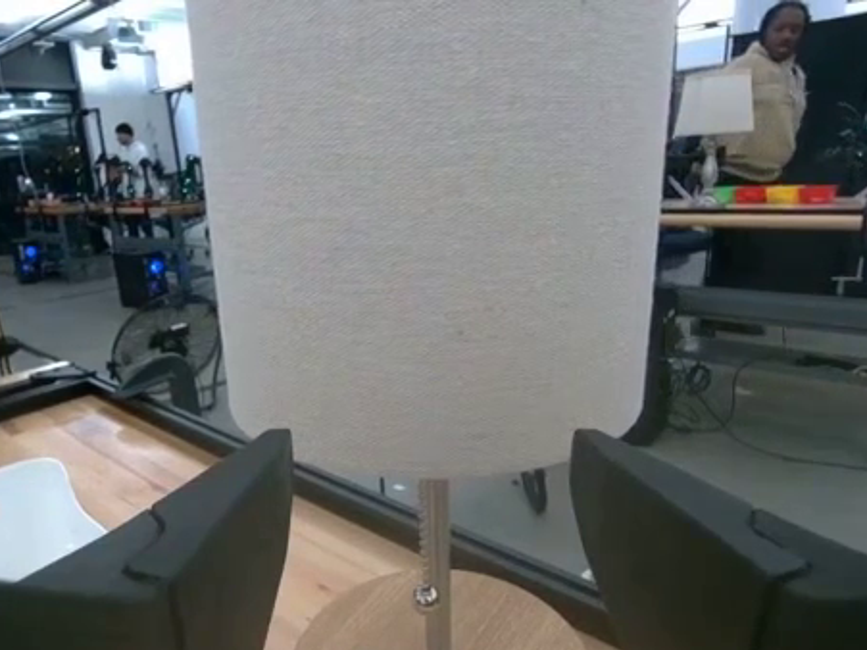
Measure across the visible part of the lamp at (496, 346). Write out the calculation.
Physical size ≈ 13.4 cm
Endpoints: (225, 346), (644, 346)
Size in the image = 644 - 225 = 419 px
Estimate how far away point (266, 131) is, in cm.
17.9
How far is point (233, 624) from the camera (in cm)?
7.3
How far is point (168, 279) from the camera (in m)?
4.033
